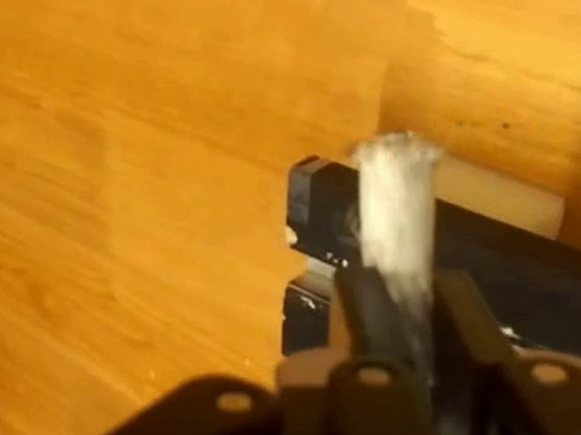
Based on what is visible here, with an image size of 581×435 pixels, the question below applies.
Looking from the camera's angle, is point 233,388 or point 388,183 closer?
point 233,388

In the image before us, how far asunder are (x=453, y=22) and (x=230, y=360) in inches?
7.38

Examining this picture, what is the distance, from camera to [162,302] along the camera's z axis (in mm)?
439

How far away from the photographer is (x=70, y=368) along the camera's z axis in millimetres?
507

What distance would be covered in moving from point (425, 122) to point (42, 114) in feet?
0.65

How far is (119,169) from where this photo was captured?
42.3cm

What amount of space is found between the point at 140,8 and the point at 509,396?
28.6 centimetres

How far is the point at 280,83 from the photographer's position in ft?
1.16

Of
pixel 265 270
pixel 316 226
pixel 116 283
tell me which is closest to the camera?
pixel 316 226

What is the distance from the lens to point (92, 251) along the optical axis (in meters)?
0.46

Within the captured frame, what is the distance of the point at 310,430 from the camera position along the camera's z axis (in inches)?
4.88

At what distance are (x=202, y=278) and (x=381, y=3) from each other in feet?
0.50

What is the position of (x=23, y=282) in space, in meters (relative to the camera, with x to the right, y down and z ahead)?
(-0.139, 0.034, 0.504)

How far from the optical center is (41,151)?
453 mm

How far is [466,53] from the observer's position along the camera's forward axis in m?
0.30

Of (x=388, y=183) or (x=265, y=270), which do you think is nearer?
(x=388, y=183)

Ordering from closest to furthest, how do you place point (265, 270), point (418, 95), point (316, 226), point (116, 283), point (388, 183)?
1. point (388, 183)
2. point (316, 226)
3. point (418, 95)
4. point (265, 270)
5. point (116, 283)

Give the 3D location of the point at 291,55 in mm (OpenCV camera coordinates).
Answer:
(0, -56, 344)

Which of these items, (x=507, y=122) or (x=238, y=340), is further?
(x=238, y=340)

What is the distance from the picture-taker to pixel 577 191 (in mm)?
299

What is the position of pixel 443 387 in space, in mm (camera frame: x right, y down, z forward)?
(24, 27, 157)

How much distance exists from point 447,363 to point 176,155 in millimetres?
258

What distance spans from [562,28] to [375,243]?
0.464 ft
